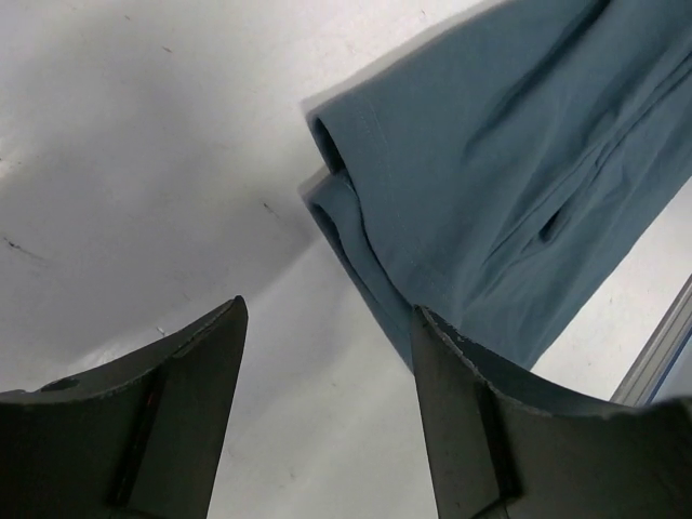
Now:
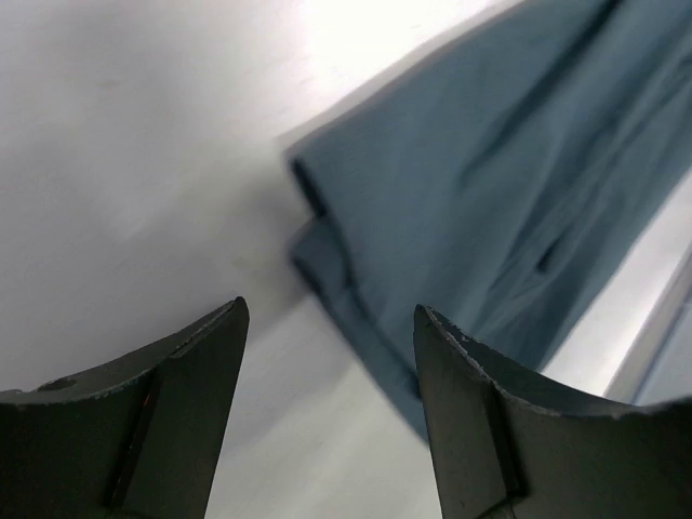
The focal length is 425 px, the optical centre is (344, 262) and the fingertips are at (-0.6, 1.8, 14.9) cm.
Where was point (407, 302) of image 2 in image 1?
[414, 256]
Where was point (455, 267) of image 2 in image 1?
[459, 226]
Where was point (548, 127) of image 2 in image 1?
[549, 105]
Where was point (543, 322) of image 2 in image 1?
[546, 291]
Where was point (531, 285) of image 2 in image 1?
[534, 252]
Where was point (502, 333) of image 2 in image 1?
[505, 298]
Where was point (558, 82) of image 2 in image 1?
[558, 64]
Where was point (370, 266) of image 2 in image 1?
[381, 219]
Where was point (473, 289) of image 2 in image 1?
[474, 246]
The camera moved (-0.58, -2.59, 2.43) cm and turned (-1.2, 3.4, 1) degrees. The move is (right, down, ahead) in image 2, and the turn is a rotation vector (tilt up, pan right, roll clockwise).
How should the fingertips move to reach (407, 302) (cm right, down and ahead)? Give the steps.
Match in image 1: (414, 256)
Lens distortion: small
With the camera's turn undone = (414, 256) rotated by (1.2, -3.4, -1) degrees = (388, 246)
Parallax in y = 246 - 302 = -56 px
Pixels from centre = 246 - 262 = -16 px
Depth = (focal length * move down - pixels from centre * move ahead) / parallax = (425 * (-2.59) - (-16) * 2.43) / (-56) = (-1100.75 - (-38.88)) / (-56) = -1061.87 / (-56) = 19.0 cm
Right of the camera = (x - centre x) * depth / focal length = (407 - 344) * 19.0 / 425 = 2.8 cm
Down from the camera = (y - centre y) * depth / focal length = (302 - 262) * 19.0 / 425 = 1.8 cm
From the fingertips = (right, down, depth) - fingertips = (2.8, 1.8, 19.0) - (-0.6, 1.8, 14.9) = (3.4, 0.0, 4.1) cm
Between the fingers? no
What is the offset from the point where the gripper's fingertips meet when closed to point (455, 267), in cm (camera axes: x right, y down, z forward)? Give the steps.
Match in image 1: (459, 226)
Lens distortion: small
With the camera's turn undone = (459, 226) rotated by (1.2, -3.4, -1) degrees = (432, 216)
Parallax in y = 216 - 267 = -51 px
Pixels from centre = 216 - 262 = -46 px
Depth = (focal length * move down - pixels from centre * move ahead) / parallax = (425 * (-2.59) - (-46) * 2.43) / (-51) = (-1100.75 - (-111.78)) / (-51) = -988.97 / (-51) = 19.4 cm
Right of the camera = (x - centre x) * depth / focal length = (455 - 344) * 19.4 / 425 = 5.1 cm
Down from the camera = (y - centre y) * depth / focal length = (267 - 262) * 19.4 / 425 = 0.2 cm
From the fingertips = (right, down, depth) - fingertips = (5.1, 0.2, 19.4) - (-0.6, 1.8, 14.9) = (5.7, -1.6, 4.5) cm
Between the fingers? no
